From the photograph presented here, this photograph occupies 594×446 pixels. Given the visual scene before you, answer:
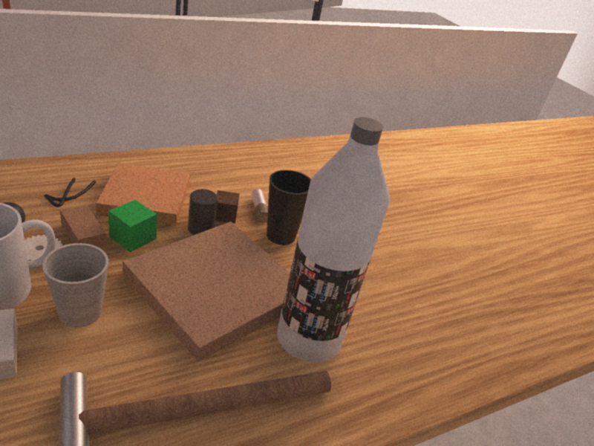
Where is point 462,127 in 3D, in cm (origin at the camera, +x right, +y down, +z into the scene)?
(42.5, -24.5, 137.7)

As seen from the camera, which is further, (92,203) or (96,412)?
(92,203)

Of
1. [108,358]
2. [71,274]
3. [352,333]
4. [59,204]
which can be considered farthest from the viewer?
[59,204]

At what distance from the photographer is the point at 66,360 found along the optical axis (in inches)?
24.27

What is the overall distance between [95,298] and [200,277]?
0.14 metres

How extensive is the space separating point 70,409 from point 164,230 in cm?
34.5

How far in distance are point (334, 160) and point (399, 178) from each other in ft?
1.89

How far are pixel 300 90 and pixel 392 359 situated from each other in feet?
2.62

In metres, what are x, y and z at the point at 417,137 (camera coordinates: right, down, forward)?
(0.288, -0.203, 1.278)

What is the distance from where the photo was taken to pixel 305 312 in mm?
633

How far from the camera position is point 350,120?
144.5 cm

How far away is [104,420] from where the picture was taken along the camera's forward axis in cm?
54.1

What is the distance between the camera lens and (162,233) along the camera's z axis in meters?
0.83

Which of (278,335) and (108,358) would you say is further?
(278,335)

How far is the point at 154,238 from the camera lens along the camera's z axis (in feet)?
2.65

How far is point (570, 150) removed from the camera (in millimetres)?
1381

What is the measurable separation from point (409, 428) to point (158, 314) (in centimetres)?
33.9

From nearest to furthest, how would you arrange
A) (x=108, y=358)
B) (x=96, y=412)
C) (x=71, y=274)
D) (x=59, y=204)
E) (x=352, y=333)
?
(x=96, y=412) < (x=108, y=358) < (x=71, y=274) < (x=352, y=333) < (x=59, y=204)

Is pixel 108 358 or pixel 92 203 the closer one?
pixel 108 358

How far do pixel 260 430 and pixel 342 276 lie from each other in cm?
19.1

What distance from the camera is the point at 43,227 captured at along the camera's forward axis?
666 millimetres

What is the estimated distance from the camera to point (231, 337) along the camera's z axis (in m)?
0.67

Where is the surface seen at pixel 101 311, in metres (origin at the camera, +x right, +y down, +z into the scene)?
(-0.246, 0.111, 0.675)
